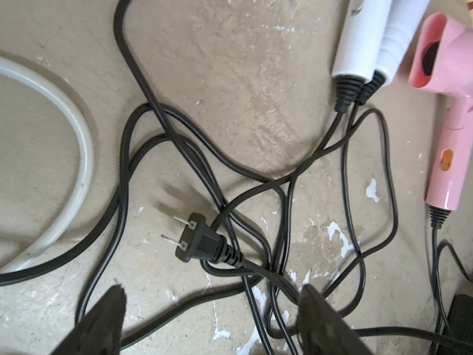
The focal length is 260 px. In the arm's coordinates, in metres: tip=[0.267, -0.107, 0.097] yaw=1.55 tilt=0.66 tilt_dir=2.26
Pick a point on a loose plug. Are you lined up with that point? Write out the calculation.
Loose plug: pixel (199, 244)
Going straight down, the gripper lands at: (147, 230)
Gap right in the image ≈ 0.024 m
Gap up in the image ≈ -0.004 m
Image right, in the arm's axes = (cos(yaw), sin(yaw)) = (cos(1.55), sin(1.55)) = (0.021, 1.000)
Image up, in the arm's axes = (-sin(yaw), cos(yaw)) = (-1.000, 0.021)
Move = gap right · image right + gap up · image up = 0.024 · (0.021, 1.000) + (-0.004) · (-1.000, 0.021) = (0.005, 0.024) m
Target = tip + move = (0.267, -0.107) + (0.005, 0.024) = (0.272, -0.083) m
Length of the move = √(0.005² + 0.024²) = 0.025 m
Lined up (within 0.02 m)? 0.025 ≥ 0.02, so no
